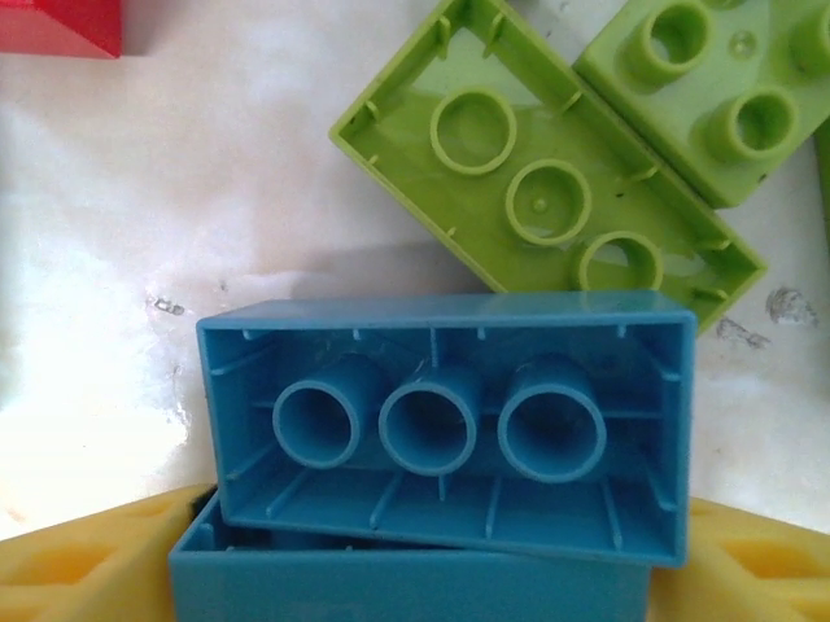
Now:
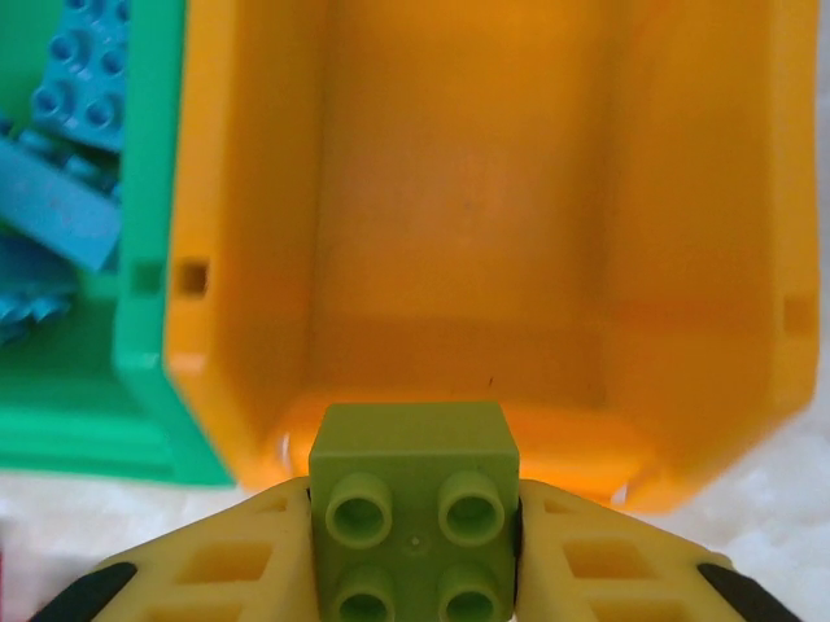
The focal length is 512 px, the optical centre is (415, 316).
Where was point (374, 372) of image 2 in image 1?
out of view
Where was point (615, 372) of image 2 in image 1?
out of view
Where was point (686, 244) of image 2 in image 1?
out of view
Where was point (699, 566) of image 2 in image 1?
on the gripper
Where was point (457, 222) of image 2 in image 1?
out of view
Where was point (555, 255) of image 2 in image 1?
out of view
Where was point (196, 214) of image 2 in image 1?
out of view
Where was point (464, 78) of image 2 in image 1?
out of view
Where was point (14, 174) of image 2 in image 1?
out of view
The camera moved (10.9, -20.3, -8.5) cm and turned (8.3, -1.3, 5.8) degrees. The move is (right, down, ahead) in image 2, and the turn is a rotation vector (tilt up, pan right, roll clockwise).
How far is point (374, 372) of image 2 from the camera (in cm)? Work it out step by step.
Match in image 1: out of view, so can't triangulate
Estimated depth ≈ 17.2 cm
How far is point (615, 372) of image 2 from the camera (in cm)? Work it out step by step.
Match in image 1: out of view, so can't triangulate
Estimated depth ≈ 16.1 cm
